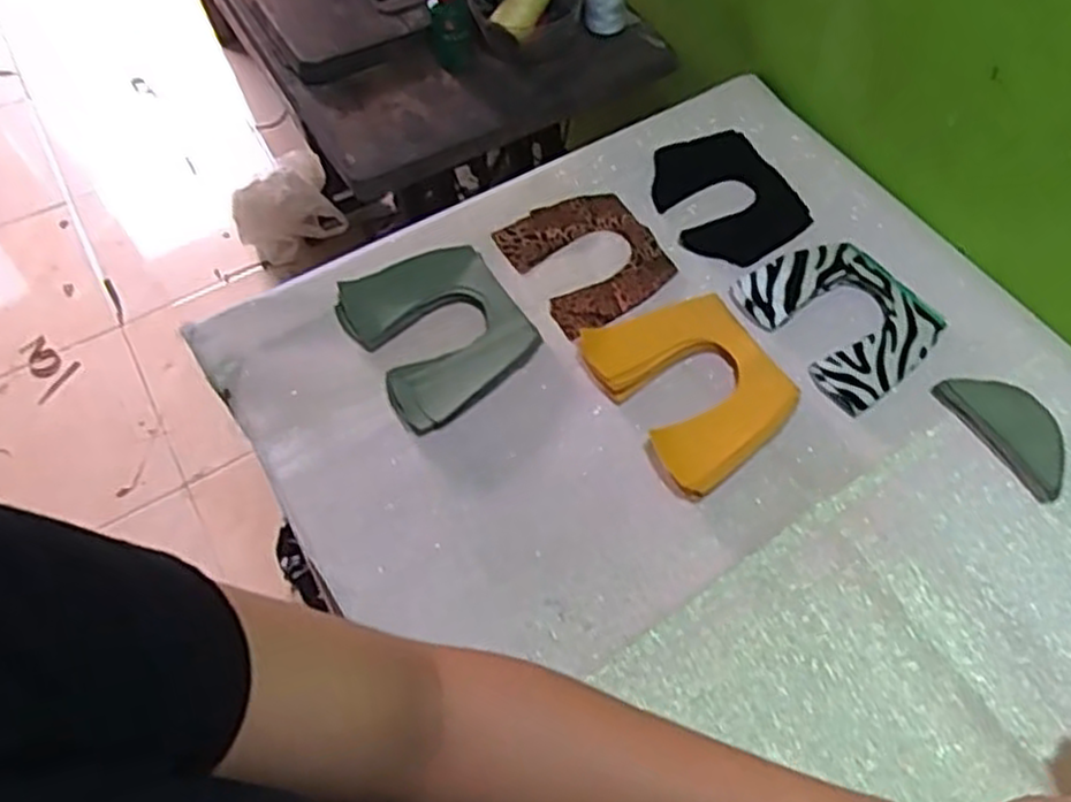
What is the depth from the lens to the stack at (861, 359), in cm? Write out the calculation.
Edges: (773, 257), (901, 383)
Physical span across the view ≈ 15.2 cm
Span in the image = √((901 − 773)² + (383 − 257)²) = 180 px
Focal length ≈ 870 px
Depth = focal length × physical span ÷ span in the image = 870 × 15.2 ÷ 180 = 73.5 cm
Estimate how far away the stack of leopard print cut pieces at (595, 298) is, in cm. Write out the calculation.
Edges: (536, 209), (615, 320)
Physical span across the view ≈ 12.4 cm
Span in the image = √((615 − 536)² + (320 − 209)²) = 136 px
Depth = focal length × physical span ÷ span in the image = 870 × 12.4 ÷ 136 = 79.3 cm
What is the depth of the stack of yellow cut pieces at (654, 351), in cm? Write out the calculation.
Edges: (583, 330), (719, 485)
Physical span across the view ≈ 16.4 cm
Span in the image = √((719 − 583)² + (485 − 330)²) = 206 px
Depth = focal length × physical span ÷ span in the image = 870 × 16.4 ÷ 206 = 69.3 cm
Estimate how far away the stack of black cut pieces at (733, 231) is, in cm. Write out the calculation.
Edges: (664, 146), (751, 266)
Physical span across the view ≈ 14.1 cm
Span in the image = √((751 − 664)² + (266 − 146)²) = 148 px
Depth = focal length × physical span ÷ span in the image = 870 × 14.1 ÷ 148 = 82.9 cm
